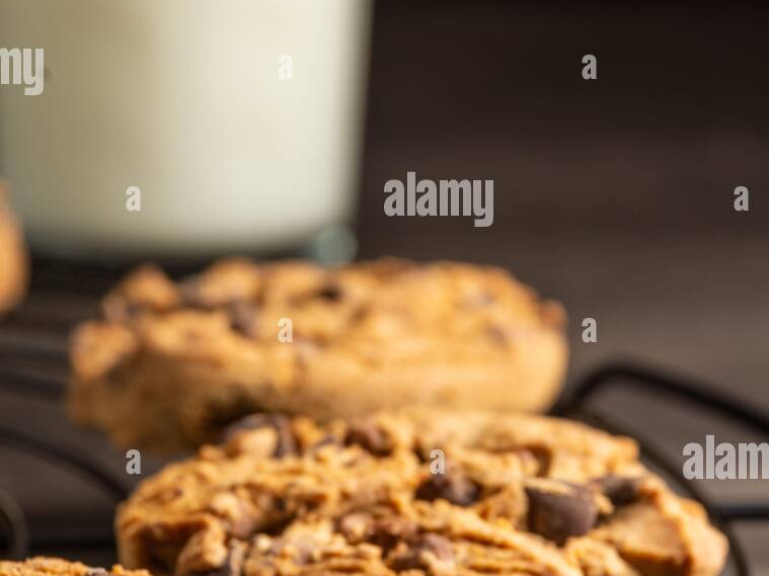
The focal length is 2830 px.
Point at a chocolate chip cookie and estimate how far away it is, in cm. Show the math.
Location: (430, 531)
Opposite edges: (122, 510), (725, 549)
Span in the image = sqrt((725 - 122)^2 + (549 - 510)^2) = 604 px
Physical span ≈ 7.5 cm
Distance = focal length * physical span / span in the image = 2830 * 7.5 / 604 = 35.1 cm
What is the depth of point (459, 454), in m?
0.370
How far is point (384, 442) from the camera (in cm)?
37.5
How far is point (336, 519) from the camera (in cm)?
35.3
